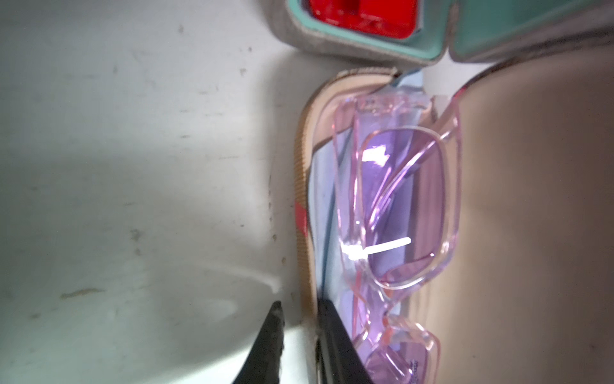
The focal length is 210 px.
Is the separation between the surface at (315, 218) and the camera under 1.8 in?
No

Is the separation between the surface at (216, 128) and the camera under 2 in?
No

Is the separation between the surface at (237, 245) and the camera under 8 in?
Yes

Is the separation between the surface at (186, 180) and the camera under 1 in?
No

